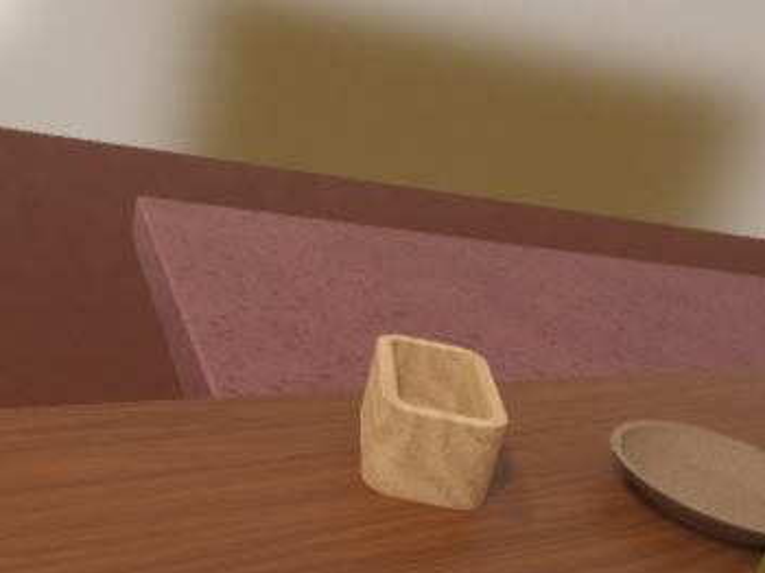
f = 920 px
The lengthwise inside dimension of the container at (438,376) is 6.2 cm.
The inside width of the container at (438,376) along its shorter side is 3.2 cm.
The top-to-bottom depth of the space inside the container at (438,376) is 2.6 cm.
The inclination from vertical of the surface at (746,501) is 89 deg.
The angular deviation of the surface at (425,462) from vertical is 0 deg.
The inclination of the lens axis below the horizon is 16 deg.
